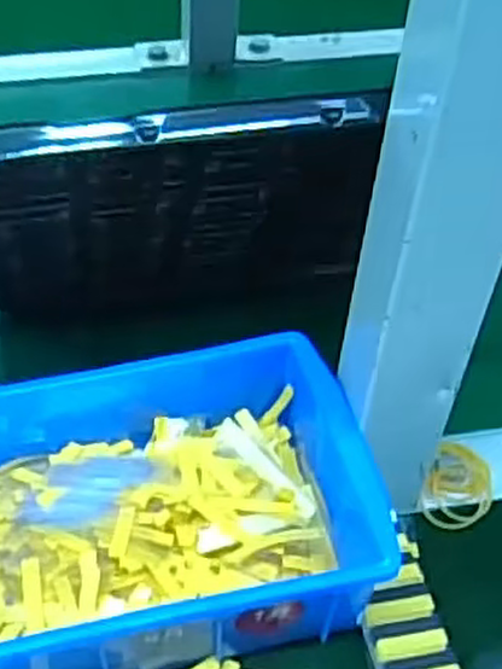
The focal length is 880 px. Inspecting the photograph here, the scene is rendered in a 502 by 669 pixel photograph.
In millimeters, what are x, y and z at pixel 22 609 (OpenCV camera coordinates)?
(-96, 116, 359)

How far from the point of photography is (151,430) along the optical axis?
43.4 cm

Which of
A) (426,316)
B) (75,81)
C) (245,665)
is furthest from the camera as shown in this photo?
(75,81)

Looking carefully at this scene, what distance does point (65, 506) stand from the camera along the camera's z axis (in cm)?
39.4

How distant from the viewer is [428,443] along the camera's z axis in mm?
405

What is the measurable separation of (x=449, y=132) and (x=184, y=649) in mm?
232

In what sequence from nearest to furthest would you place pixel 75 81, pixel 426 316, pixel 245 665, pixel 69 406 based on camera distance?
pixel 426 316 → pixel 245 665 → pixel 69 406 → pixel 75 81

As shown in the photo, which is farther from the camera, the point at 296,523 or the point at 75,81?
the point at 75,81

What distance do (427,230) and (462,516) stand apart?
188 mm

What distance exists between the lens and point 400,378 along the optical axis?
36.5 cm

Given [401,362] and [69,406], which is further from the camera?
[69,406]

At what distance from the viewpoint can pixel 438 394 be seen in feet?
1.24

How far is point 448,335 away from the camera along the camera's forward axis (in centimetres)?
35.2

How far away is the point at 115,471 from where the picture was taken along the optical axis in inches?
16.11

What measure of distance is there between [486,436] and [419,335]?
0.15m

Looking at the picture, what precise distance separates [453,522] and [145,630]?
174 millimetres

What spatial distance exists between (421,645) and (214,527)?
4.12 inches

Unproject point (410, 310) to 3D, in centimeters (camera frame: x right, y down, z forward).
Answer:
(6.0, -0.8, 33.7)

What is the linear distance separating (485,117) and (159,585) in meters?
0.22

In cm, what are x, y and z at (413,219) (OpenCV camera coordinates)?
(5.5, -3.8, 30.6)

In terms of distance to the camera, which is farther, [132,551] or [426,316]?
[132,551]

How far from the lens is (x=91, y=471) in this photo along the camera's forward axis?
40.9 centimetres

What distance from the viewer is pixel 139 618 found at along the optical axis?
33.6 cm
